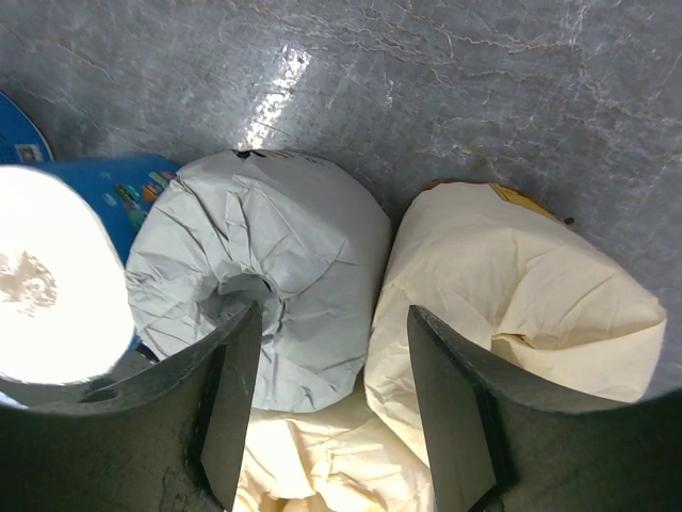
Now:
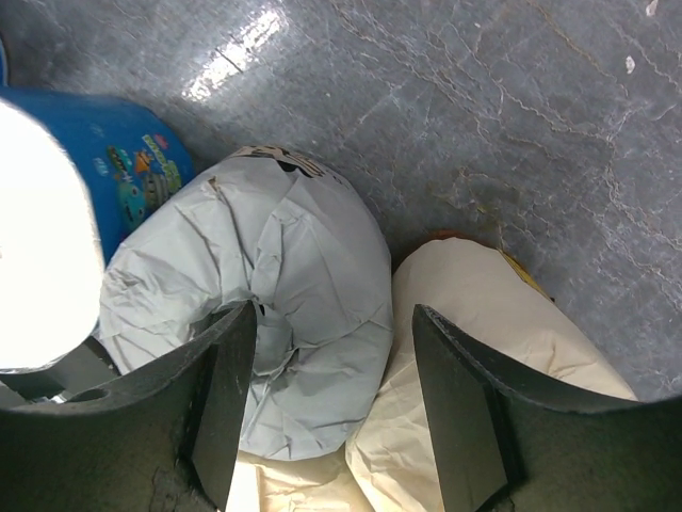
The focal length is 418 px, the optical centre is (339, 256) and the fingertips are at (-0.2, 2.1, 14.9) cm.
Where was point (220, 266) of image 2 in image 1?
[203, 246]
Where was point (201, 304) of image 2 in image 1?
[198, 282]
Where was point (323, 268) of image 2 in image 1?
[283, 224]
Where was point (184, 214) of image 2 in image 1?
[165, 212]
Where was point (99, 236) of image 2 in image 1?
[117, 252]
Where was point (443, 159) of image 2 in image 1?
[414, 116]
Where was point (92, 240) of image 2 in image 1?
[113, 257]
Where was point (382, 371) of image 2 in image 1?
[367, 308]
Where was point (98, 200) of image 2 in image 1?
[110, 225]
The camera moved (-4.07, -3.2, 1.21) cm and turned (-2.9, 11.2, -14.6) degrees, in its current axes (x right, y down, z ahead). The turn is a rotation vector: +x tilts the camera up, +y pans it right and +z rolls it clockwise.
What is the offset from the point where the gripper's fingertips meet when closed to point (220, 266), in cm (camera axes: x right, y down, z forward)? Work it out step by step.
Same point in image 1: (203, 246)
Lens distortion: small
With the camera's turn undone = (203, 246) rotated by (2.9, -11.2, 14.6) degrees = (116, 175)
Disparity in x = 116 - 220 = -104 px
Pixels from centre = 116 - 339 = -223 px
Depth = (focal length * move right - pixels from centre * move ahead) / disparity = (418 * (-4.07) - (-223) * 1.21) / (-104) = (-1701.26 - (-269.83)) / (-104) = -1431.43 / (-104) = 13.8 cm
Right of the camera = (x - centre x) * depth / focal length = (220 - 339) * 13.8 / 418 = -3.9 cm
Down from the camera = (y - centre y) * depth / focal length = (266 - 256) * 13.8 / 418 = 0.3 cm
Offset = (right, down, depth) - fingertips = (-3.9, 0.3, 13.8) - (-0.2, 2.1, 14.9) = (-3.7, -1.8, -1.1) cm
If I closed now, would that point be between the fingertips? no
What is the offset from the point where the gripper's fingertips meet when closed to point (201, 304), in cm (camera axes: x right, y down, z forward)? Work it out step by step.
Same point in image 1: (198, 282)
Lens distortion: small
With the camera's turn undone = (198, 282) rotated by (2.9, -11.2, 14.6) degrees = (101, 212)
Disparity in x = 101 - 201 = -100 px
Pixels from centre = 101 - 339 = -238 px
Depth = (focal length * move right - pixels from centre * move ahead) / disparity = (418 * (-4.07) - (-238) * 1.21) / (-100) = (-1701.26 - (-287.98)) / (-100) = -1413.28 / (-100) = 14.1 cm
Right of the camera = (x - centre x) * depth / focal length = (201 - 339) * 14.1 / 418 = -4.7 cm
Down from the camera = (y - centre y) * depth / focal length = (304 - 256) * 14.1 / 418 = 1.6 cm
Offset = (right, down, depth) - fingertips = (-4.7, 1.6, 14.1) - (-0.2, 2.1, 14.9) = (-4.5, -0.5, -0.8) cm
If I closed now, would that point be between the fingertips? maybe
